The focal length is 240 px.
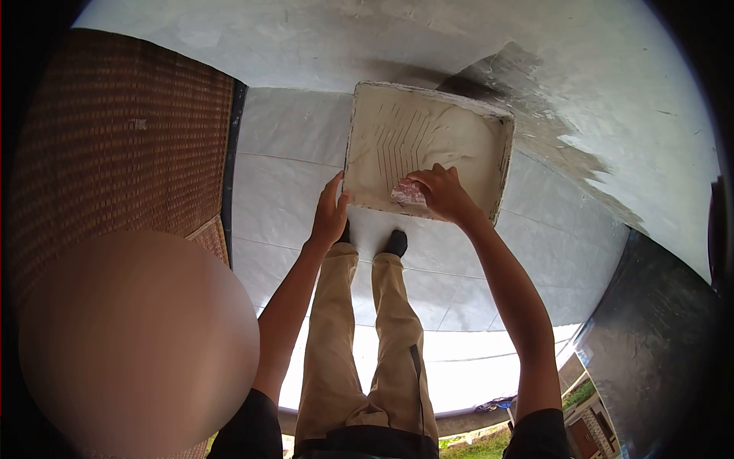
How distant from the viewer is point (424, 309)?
121.4cm

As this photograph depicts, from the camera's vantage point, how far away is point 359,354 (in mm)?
1393

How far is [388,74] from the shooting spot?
53.7cm

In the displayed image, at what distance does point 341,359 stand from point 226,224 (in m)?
0.874

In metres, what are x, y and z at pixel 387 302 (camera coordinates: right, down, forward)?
(0.074, 0.241, 0.821)

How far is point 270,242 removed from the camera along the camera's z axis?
3.436 feet

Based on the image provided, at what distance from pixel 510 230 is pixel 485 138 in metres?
0.802

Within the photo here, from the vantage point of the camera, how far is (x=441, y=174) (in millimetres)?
394

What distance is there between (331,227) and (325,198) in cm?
6.9

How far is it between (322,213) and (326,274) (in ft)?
1.541

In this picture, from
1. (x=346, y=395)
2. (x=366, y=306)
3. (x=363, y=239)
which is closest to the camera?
(x=346, y=395)

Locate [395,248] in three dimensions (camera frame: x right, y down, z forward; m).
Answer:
(0.131, 0.063, 1.072)

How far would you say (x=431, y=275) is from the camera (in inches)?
45.27

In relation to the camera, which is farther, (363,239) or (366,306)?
(366,306)

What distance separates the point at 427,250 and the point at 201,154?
42.40 inches

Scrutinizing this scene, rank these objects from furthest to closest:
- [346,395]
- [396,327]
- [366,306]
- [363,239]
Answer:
[366,306] → [363,239] → [396,327] → [346,395]

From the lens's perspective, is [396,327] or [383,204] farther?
[396,327]

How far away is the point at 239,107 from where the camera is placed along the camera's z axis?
0.828m

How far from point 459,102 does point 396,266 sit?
2.380ft

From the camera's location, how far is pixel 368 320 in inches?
49.30

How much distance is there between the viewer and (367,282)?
113.2 cm

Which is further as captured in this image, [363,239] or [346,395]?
[363,239]

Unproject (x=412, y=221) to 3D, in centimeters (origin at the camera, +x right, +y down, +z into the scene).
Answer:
(20.6, -6.4, 104.1)
